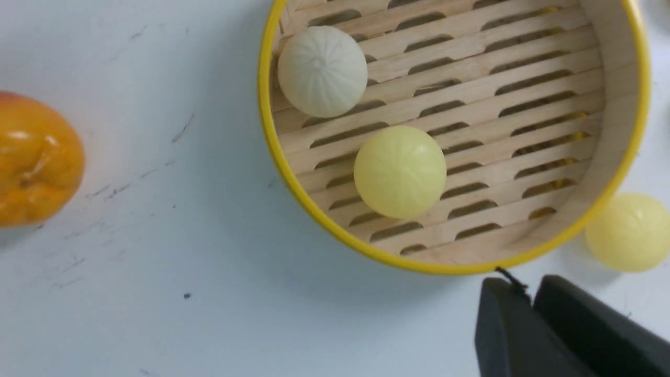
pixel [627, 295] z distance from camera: 34.0 centimetres
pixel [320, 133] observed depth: 29.9 centimetres
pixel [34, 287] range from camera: 32.4 centimetres
